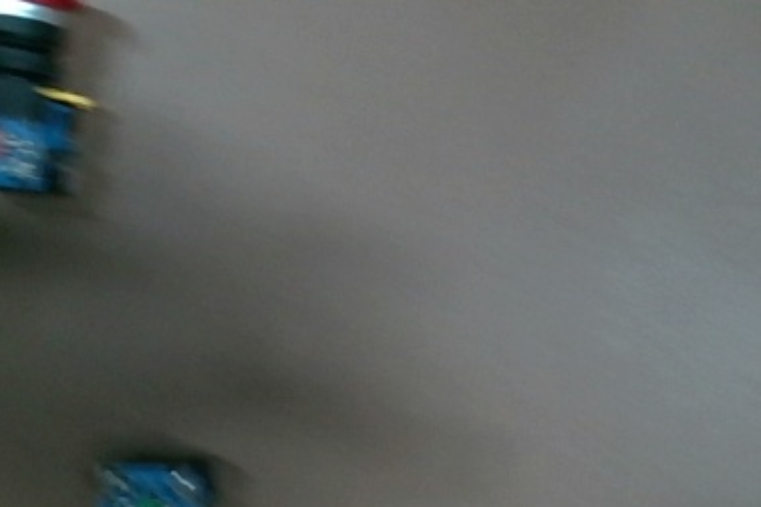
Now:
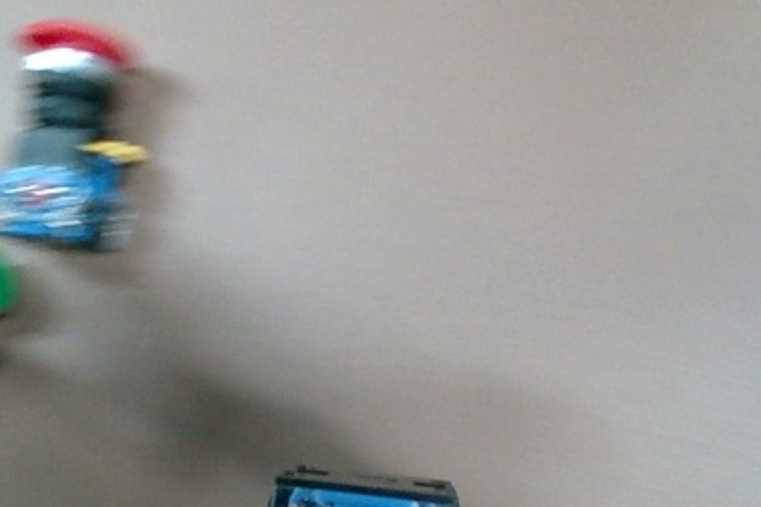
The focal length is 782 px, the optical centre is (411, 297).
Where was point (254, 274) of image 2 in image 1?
[208, 222]
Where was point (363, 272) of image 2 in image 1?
[310, 224]
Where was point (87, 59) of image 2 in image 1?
[34, 8]
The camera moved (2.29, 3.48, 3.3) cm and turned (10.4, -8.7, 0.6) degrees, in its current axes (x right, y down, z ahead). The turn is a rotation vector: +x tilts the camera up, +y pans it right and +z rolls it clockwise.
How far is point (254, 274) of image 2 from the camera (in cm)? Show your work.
In image 1: (208, 222)
Lens distortion: small
Corrected for the turn = (208, 222) rotated by (-10.4, 8.7, -0.6) degrees = (331, 366)
Shift in y = 366 − 274 = 92 px
Pixels from centre = 366 − 297 = 69 px
Depth = (focal length × move down − pixels from centre × move ahead) / shift = (782 × 3.48 − 69 × 3.3) / 92 = (2721.36 − 227.7) / 92 = 2493.66 / 92 = 27.1 cm
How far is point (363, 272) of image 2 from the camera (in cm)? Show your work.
In image 1: (310, 224)
Lens distortion: small
Corrected for the turn = (310, 224) rotated by (-10.4, 8.7, -0.6) degrees = (430, 367)
Shift in y = 367 − 272 = 95 px
Pixels from centre = 367 − 297 = 70 px
Depth = (focal length × move down − pixels from centre × move ahead) / shift = (782 × 3.48 − 70 × 3.3) / 95 = (2721.36 − 231) / 95 = 2490.36 / 95 = 26.2 cm
